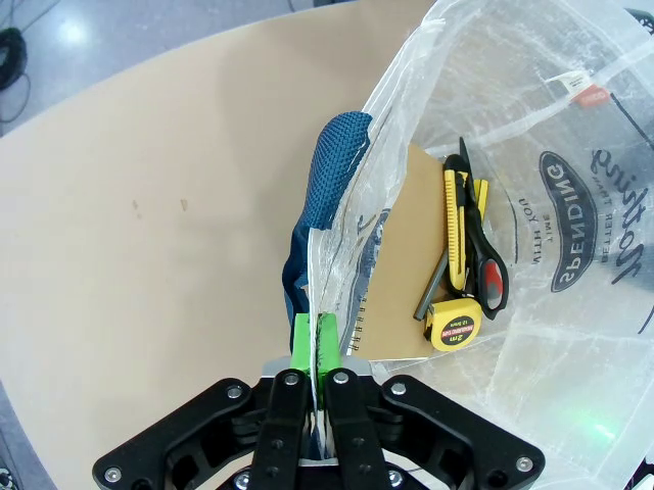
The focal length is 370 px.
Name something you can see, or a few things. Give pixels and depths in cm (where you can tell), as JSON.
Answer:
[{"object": "brown notebook", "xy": [400, 276], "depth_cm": 35.3}, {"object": "yellow tape measure", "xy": [454, 326], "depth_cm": 36.0}, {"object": "yellow cutter knife", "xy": [454, 208], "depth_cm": 35.9}, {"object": "dark blue strap", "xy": [328, 174]}]

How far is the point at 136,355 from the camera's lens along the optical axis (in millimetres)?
380

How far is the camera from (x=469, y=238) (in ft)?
1.213

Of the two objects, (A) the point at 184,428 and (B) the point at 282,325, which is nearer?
(A) the point at 184,428

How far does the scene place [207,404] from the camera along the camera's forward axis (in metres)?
0.098

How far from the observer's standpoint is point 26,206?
362 millimetres

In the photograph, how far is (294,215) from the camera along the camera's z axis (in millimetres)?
389

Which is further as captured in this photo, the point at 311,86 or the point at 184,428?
the point at 311,86

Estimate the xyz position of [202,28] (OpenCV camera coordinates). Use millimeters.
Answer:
(-476, -853, 1189)

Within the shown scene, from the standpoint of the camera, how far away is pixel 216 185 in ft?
1.253

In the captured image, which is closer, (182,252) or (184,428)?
(184,428)

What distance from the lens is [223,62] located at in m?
0.377

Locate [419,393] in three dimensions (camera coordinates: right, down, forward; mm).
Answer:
(28, 43, 102)

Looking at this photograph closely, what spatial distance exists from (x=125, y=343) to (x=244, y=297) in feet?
0.519

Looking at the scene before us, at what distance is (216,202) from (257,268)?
8.4 centimetres

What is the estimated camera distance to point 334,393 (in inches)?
4.12

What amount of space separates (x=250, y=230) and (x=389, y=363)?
0.671 ft

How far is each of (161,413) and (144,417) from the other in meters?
0.026
